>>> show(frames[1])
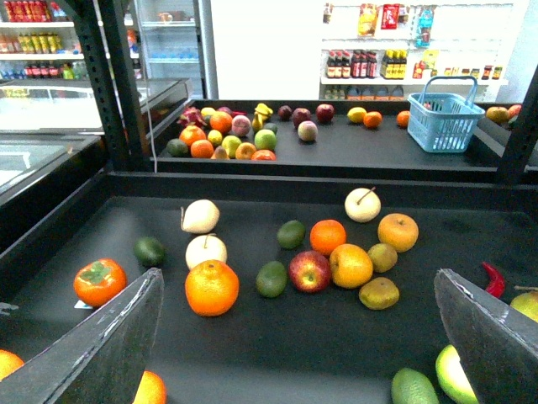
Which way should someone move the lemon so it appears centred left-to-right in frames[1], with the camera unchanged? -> left
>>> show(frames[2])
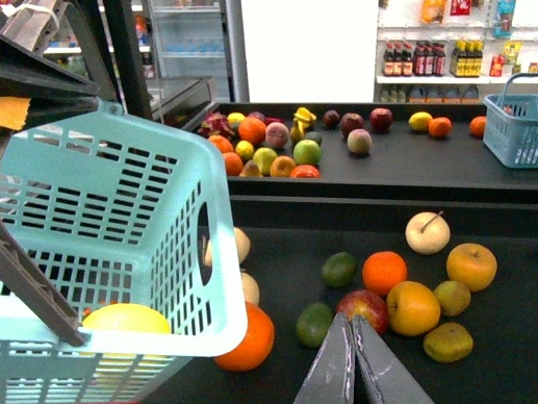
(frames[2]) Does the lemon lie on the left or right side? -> right
